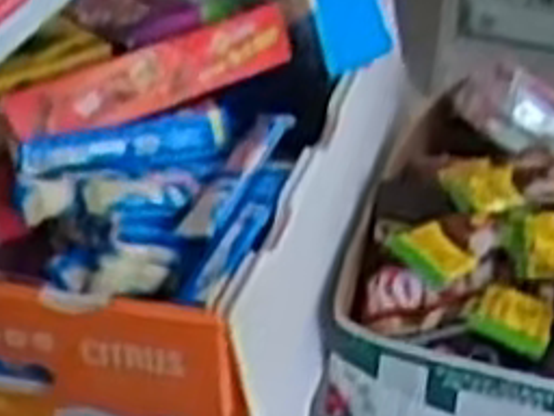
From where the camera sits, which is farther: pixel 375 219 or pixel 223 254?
pixel 375 219

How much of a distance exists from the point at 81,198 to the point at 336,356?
214mm

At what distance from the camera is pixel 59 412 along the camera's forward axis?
0.95 metres

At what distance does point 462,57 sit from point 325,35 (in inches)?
51.81

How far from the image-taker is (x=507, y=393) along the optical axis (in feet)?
3.18

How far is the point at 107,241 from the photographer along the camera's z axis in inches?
36.20

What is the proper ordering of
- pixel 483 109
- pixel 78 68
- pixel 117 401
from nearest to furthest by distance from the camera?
pixel 117 401
pixel 78 68
pixel 483 109

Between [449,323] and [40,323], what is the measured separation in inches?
11.93

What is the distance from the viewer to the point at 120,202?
36.92 inches

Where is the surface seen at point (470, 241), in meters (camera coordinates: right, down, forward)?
(0.140, 0.024, 1.062)

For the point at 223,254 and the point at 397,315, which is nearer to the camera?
the point at 223,254

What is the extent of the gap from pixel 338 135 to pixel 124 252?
26.2 centimetres

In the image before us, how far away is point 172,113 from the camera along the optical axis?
106.5 centimetres

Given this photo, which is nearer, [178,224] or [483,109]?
[178,224]

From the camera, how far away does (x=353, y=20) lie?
1.20 m

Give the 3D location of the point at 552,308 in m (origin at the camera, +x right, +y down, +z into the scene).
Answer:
(0.194, 0.071, 1.033)

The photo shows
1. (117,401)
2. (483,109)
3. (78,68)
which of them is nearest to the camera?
(117,401)

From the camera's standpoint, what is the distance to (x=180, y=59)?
41.15 inches

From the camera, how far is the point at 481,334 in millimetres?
1016

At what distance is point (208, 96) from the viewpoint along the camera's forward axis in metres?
1.11

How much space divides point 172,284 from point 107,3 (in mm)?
270

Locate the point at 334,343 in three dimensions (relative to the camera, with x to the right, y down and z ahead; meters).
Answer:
(0.039, 0.093, 1.004)

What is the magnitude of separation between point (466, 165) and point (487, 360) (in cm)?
19.0
